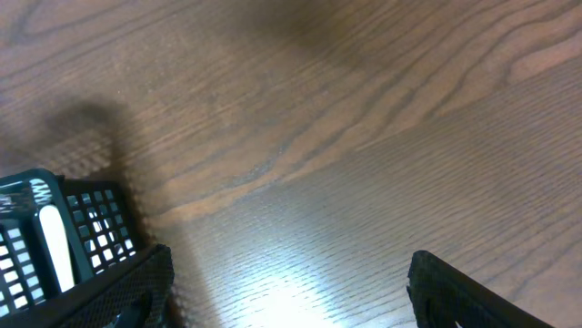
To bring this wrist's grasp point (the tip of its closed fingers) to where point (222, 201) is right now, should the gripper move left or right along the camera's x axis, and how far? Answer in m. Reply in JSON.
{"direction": "left", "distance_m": 0.063}

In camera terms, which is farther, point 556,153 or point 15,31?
point 15,31

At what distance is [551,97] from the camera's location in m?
0.253

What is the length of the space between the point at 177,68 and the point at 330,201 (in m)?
0.194

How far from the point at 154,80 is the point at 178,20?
2.46 inches

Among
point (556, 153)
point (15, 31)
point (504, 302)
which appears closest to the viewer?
point (504, 302)

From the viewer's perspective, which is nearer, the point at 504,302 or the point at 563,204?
the point at 504,302

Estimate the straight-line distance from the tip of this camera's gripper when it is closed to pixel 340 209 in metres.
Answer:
0.186

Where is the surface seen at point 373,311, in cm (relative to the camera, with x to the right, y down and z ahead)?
(8.0, 13.9, 27.4)

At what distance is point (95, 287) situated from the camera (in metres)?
0.065

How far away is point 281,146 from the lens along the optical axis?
0.277 m

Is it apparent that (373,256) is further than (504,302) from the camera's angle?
Yes

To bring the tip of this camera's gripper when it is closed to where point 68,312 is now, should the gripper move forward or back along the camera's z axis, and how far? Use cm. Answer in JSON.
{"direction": "back", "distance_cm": 4.0}

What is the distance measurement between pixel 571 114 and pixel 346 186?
0.661 feet

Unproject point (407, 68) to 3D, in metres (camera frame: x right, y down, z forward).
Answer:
(0.107, -0.084, 0.264)

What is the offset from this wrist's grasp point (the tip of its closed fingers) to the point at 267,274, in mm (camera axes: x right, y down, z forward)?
(-19, 72, 188)

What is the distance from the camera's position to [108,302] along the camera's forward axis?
0.064m

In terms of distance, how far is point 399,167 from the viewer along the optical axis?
10.54 inches

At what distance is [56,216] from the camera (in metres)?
0.290

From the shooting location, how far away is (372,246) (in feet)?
0.894

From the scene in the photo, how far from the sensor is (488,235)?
0.859 feet

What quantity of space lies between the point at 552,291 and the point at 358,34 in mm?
285

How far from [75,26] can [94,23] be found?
2.0cm

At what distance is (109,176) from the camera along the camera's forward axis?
29.5 centimetres

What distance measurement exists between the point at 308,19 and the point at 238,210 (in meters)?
0.190

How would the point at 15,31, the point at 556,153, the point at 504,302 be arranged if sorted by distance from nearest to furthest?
1. the point at 504,302
2. the point at 556,153
3. the point at 15,31

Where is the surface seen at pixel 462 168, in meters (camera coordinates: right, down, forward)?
(0.156, 0.005, 0.262)
